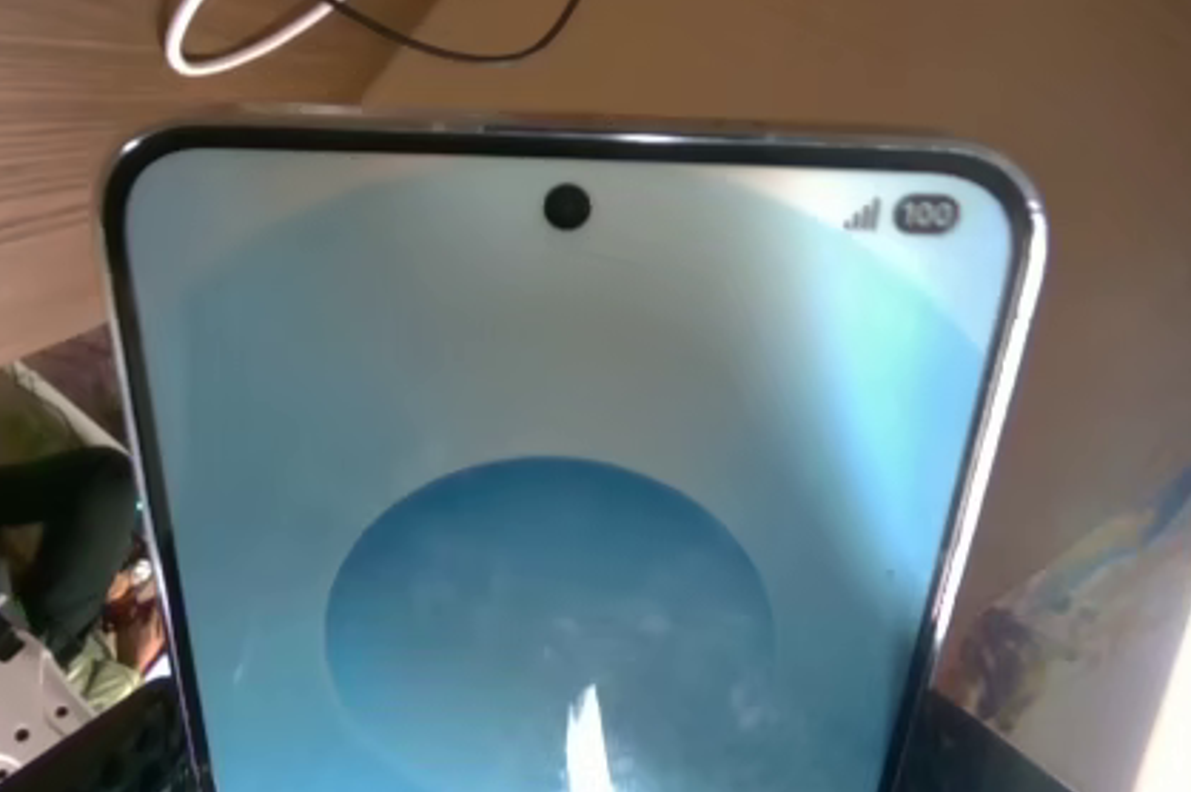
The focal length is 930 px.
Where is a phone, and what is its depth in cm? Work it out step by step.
Position in the image: (574, 374)
Edges: (149, 515), (973, 515)
Apparent size = 973 − 149 = 824 px
Actual size ≈ 7.1 cm
Distance from the camera = focal length × actual size / apparent size = 930 × 7.1 / 824 = 8.0 cm
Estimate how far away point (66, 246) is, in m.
0.583
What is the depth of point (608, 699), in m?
0.087
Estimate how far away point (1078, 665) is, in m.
2.731
